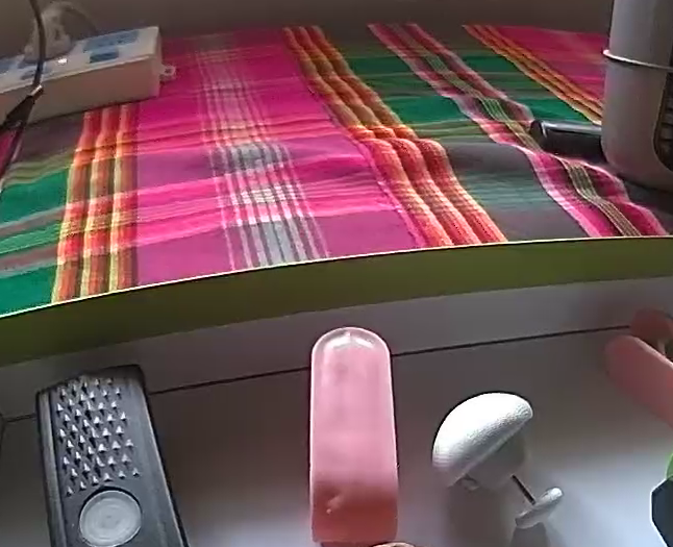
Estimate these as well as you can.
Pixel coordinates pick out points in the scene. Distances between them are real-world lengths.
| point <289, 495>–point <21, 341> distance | 0.076 meters |
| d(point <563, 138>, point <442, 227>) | 0.107 meters |
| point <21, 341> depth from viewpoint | 0.145 meters |
